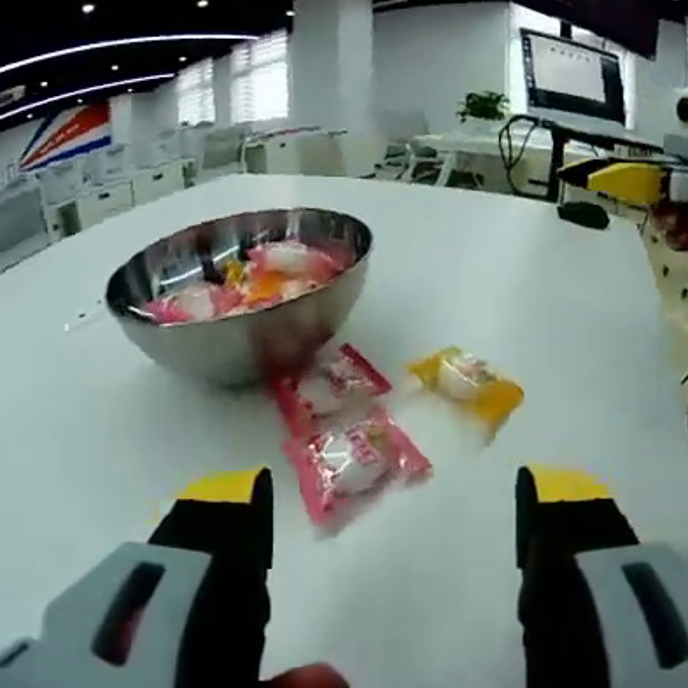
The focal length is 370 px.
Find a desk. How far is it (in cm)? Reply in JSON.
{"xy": [475, 144], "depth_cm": 201.0}
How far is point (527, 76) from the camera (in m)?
0.738
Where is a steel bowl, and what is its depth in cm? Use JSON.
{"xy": [240, 289], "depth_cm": 26.8}
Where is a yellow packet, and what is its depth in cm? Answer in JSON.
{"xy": [468, 382], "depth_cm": 22.6}
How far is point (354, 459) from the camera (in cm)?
17.4
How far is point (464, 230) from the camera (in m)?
0.541
